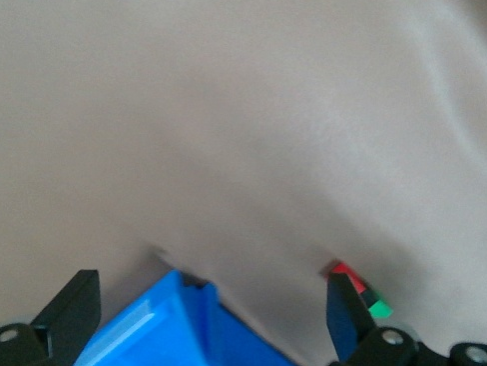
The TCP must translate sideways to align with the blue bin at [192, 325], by 42 millimetres to the left.
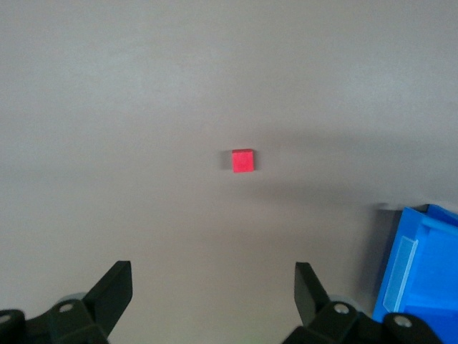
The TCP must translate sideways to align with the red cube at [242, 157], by 28 millimetres to the right.
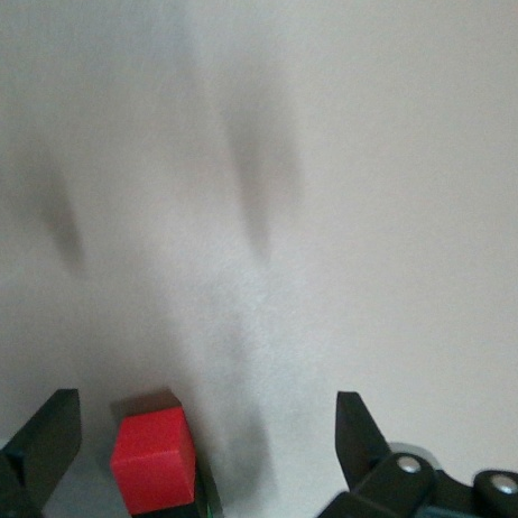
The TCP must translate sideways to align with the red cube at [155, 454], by 27 millimetres to the left.
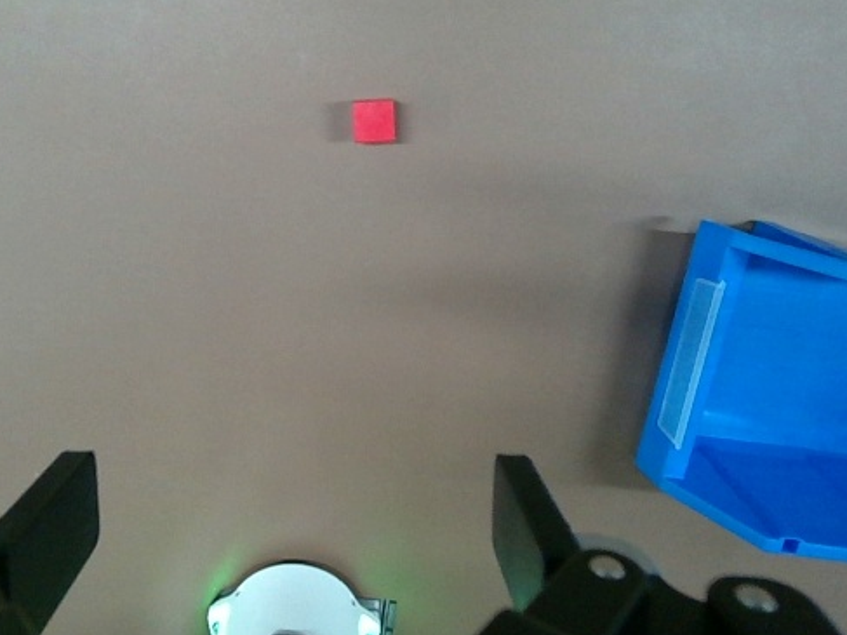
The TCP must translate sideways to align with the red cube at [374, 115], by 39 millimetres to the right.
